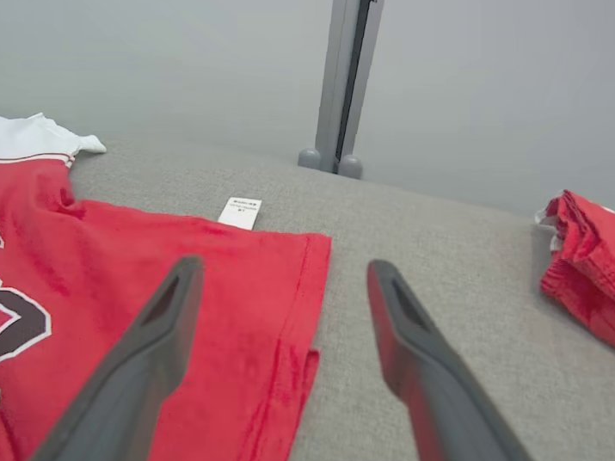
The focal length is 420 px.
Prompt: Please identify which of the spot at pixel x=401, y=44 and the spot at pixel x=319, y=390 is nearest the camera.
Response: The spot at pixel x=319, y=390

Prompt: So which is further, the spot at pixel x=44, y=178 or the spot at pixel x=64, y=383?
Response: The spot at pixel x=44, y=178

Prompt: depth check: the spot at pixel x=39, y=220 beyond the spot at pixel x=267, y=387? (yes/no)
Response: Yes

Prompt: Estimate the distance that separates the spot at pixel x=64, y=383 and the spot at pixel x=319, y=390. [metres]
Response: Approximately 0.118 meters

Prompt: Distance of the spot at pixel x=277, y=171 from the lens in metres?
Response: Approximately 0.401 meters

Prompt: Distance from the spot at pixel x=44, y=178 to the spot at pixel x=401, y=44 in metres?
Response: Approximately 0.477 meters

